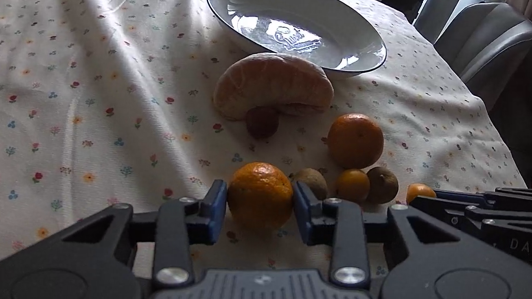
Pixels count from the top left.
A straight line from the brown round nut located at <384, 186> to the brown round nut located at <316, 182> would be two inches long.
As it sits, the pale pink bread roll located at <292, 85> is two inches tall.
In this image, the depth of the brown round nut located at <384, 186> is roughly eight inches.
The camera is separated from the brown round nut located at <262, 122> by nine inches.
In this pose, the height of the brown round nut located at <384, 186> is one inch.
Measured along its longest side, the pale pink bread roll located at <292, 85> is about three inches.
